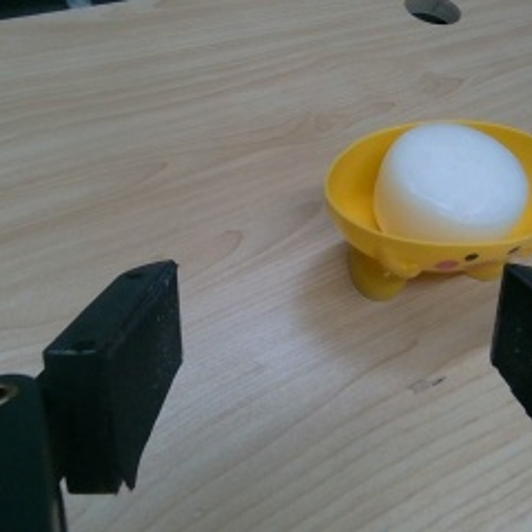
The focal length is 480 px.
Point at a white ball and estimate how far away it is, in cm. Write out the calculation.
Pixel: (451, 185)
Edge pixels: (377, 182), (526, 182)
Size in the image = 526 - 377 = 149 px
Real size ≈ 6.4 cm
Distance from the camera = focal length · real size / size in the image = 480 · 6.4 / 149 = 20.6 cm
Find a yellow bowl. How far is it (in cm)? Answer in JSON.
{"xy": [389, 260], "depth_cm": 20.6}
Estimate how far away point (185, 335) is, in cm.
21.9
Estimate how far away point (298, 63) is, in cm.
34.7
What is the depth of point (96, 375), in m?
0.067
